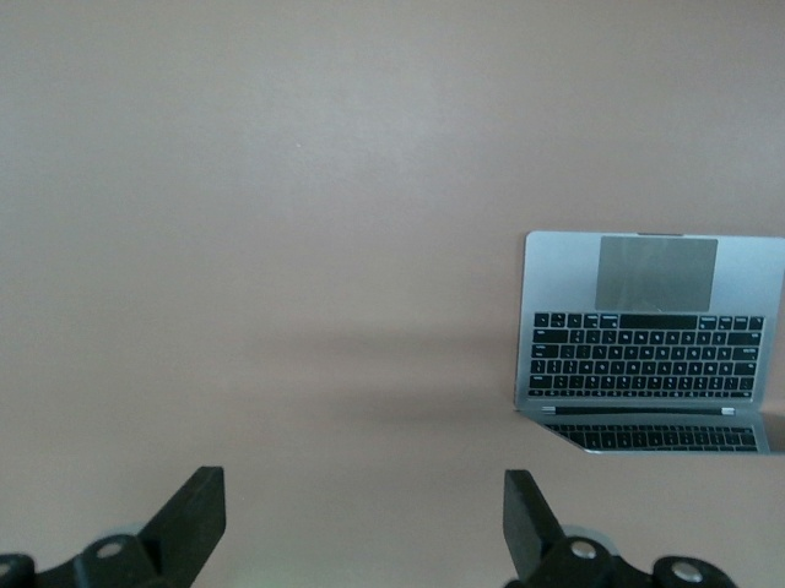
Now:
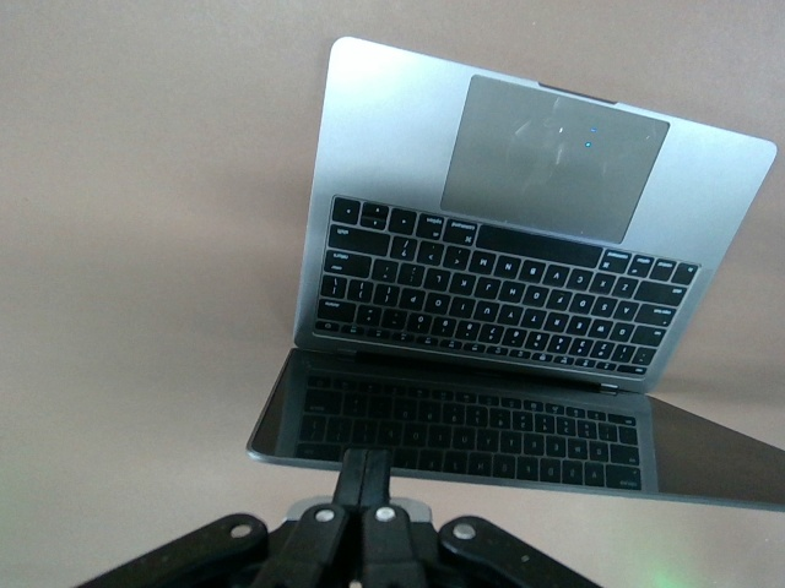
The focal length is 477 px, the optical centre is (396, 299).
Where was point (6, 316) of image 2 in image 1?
[346, 415]
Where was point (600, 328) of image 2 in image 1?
[710, 368]
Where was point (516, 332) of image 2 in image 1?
[655, 379]
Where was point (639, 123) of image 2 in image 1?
[698, 243]
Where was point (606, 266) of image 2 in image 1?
[703, 327]
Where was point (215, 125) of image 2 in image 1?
[466, 286]
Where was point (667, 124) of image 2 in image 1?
[716, 240]
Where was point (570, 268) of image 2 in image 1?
[680, 332]
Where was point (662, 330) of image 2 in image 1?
[753, 363]
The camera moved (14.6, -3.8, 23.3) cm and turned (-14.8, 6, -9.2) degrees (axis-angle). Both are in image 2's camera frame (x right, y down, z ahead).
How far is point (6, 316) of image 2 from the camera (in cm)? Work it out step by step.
In image 1: (346, 415)
Lens distortion: small
Without the rotation = (346, 415) rotated by (14.8, -6, 9.2) degrees = (289, 278)
Shift in x = 289 - 6 = 283 px
Pixels from centre = 289 - 396 = -107 px
Depth = (focal length * move right - pixels from centre * move ahead) / shift = (477 * 14.6 - (-107) * 23.3) / 283 = (6964.2 - (-2493.1)) / 283 = 9457.3 / 283 = 33.4 cm
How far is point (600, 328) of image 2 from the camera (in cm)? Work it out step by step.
In image 1: (710, 368)
Lens distortion: small
Without the rotation = (710, 368) rotated by (14.8, -6, 9.2) degrees = (635, 286)
Shift in y = 286 - 328 = -42 px
Pixels from centre = 286 - 299 = -13 px
Depth = (focal length * move down - pixels from centre * move ahead) / shift = (477 * (-3.8) - (-13) * 23.3) / (-42) = (-1812.6 - (-302.9)) / (-42) = -1509.7 / (-42) = 35.9 cm
